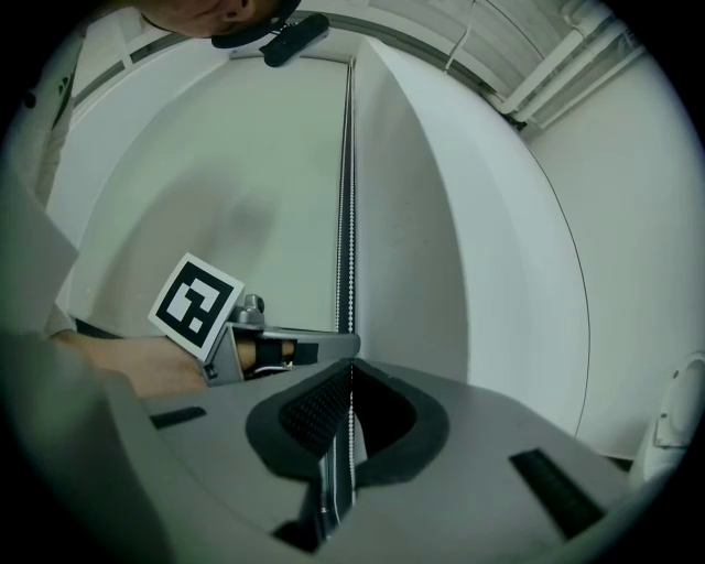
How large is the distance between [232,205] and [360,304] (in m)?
0.29

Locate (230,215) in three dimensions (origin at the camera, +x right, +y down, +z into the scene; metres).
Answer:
(-0.219, -0.114, 0.248)

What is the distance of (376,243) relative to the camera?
0.22 m

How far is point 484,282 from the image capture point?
0.282 ft

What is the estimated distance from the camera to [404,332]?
146 mm

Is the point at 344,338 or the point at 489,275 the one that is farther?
the point at 344,338

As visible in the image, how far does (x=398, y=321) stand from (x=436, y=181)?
12.5 cm

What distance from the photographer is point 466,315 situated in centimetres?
8.0

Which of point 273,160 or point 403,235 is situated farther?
point 273,160

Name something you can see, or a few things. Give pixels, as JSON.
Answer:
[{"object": "chain", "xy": [353, 205]}]

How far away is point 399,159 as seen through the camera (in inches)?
6.18

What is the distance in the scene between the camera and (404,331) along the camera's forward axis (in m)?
0.15

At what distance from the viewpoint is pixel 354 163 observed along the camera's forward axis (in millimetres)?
360

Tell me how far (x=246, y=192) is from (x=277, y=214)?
82 mm

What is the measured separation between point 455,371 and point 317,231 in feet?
0.92

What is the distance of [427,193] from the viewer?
0.375ft

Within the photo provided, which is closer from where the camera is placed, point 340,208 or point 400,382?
point 400,382

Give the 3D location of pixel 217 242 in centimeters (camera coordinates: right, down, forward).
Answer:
(-23.1, -6.2, 23.4)
